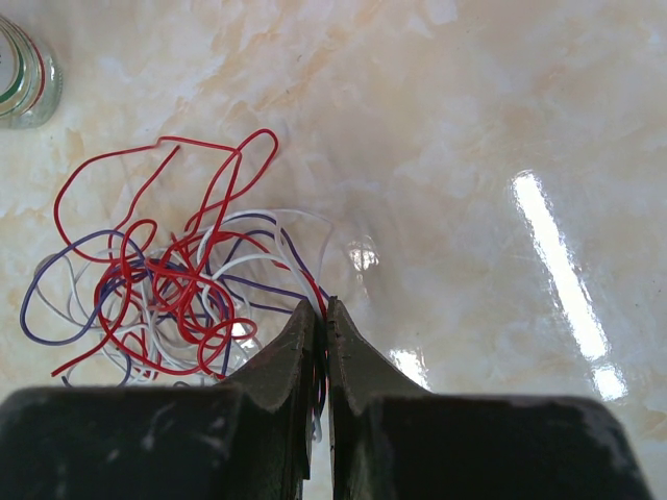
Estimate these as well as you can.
Question: Tell me how far into the scene the spot at column 221, row 78 sits, measured from the camera.
Answer: About 21.8 centimetres

Question: quick q: the spot at column 169, row 365 under 60 centimetres from the cam?
Answer: Yes

Question: The spot at column 213, row 97 from the spot at column 548, row 379, distance?
Answer: About 22.0 centimetres

Question: If I'm looking through this camera, how far away is the spot at column 548, row 379?
Answer: About 18.5 centimetres

Question: Quick one: the spot at column 213, row 97 nearer the lens than the spot at column 91, row 331?
Answer: Yes

